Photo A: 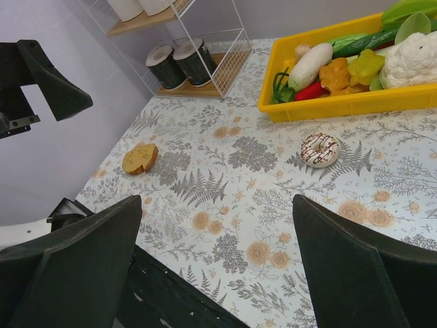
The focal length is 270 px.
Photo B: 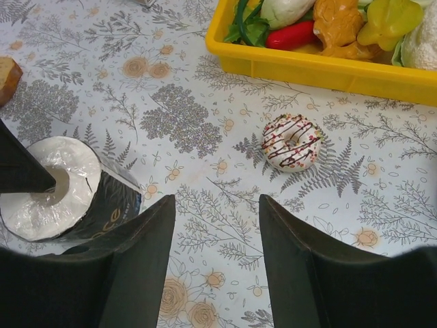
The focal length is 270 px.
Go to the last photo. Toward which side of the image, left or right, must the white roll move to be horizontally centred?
Right
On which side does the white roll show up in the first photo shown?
Left
